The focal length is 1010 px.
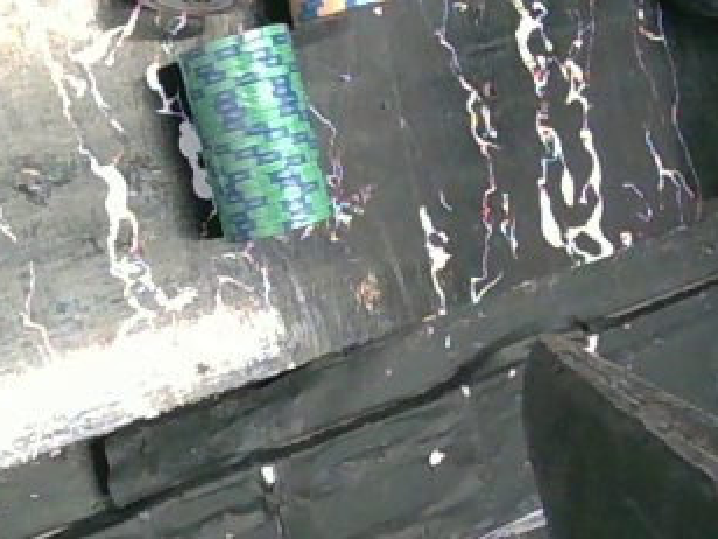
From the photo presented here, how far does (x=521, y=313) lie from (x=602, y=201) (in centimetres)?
6.7

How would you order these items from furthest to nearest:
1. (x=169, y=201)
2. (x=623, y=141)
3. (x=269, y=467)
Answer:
(x=623, y=141) > (x=269, y=467) > (x=169, y=201)

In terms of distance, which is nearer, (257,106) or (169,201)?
(257,106)

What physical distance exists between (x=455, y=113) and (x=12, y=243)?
193 millimetres

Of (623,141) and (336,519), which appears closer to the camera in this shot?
(336,519)

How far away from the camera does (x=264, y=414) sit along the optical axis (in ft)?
1.25

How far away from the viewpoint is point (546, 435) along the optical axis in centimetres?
14.4

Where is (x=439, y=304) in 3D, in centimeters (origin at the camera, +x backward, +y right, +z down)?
(-41.9, 3.1, 1.4)

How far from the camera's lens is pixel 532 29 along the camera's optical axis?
0.45 meters

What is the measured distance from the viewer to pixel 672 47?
49.9cm

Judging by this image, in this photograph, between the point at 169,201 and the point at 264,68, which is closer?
the point at 264,68

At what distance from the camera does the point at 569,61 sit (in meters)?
0.46

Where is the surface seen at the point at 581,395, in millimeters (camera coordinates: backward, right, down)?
(-130, 27, 15)

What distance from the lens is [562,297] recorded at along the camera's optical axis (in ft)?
1.52

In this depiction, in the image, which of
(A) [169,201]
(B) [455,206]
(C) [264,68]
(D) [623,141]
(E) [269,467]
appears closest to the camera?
(C) [264,68]

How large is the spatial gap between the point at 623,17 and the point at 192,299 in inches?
9.98

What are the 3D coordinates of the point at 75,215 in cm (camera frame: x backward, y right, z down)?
(-33.2, -9.6, -1.8)

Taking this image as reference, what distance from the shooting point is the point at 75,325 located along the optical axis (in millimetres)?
333

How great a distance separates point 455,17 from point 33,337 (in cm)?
21.9

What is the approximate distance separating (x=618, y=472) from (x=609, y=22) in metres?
0.39

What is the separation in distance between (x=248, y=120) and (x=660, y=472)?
9.53 inches

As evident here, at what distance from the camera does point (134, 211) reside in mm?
344

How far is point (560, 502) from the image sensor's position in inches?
5.44
